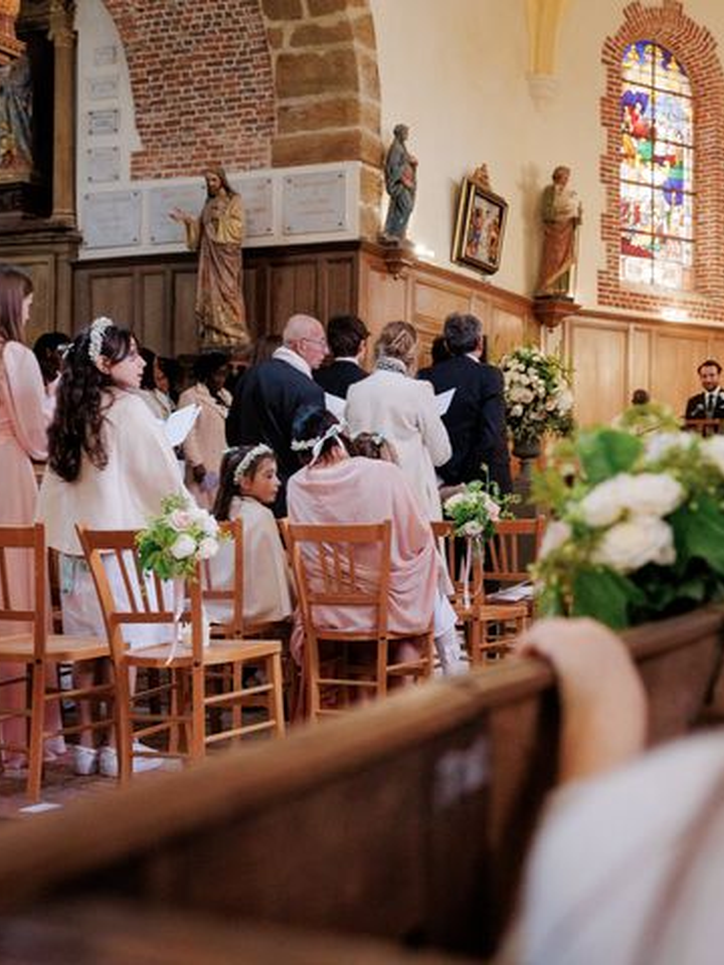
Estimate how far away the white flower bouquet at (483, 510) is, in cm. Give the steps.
Opposite edges: (457, 536), (510, 495)
Real size ≈ 32.0 cm
Apparent size = √((510 − 457)² + (536 − 495)²) = 67 px
Focal length ≈ 1310 px
Depth = focal length × real size ÷ apparent size = 1310 × 32.0 ÷ 67 = 625.7 cm
